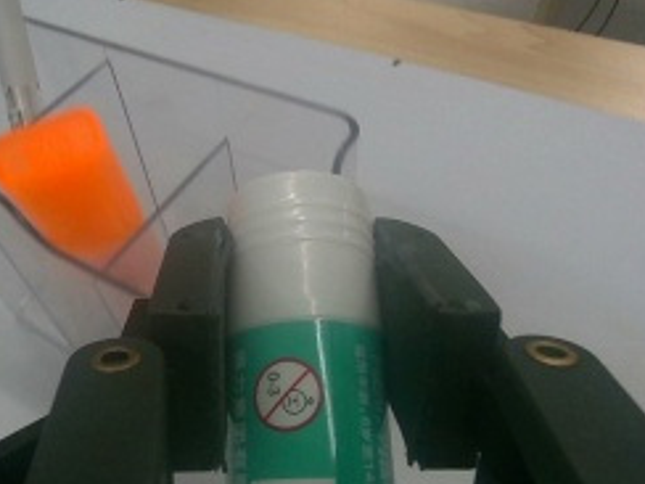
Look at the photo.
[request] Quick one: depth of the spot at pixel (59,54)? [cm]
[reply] Around 17.7 cm
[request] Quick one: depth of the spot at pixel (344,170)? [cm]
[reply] Around 13.4 cm
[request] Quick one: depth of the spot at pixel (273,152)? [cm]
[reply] Around 16.3 cm
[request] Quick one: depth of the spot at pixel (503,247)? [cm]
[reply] Around 24.8 cm
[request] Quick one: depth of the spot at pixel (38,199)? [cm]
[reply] Around 11.4 cm
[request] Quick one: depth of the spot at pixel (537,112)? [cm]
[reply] Around 30.4 cm
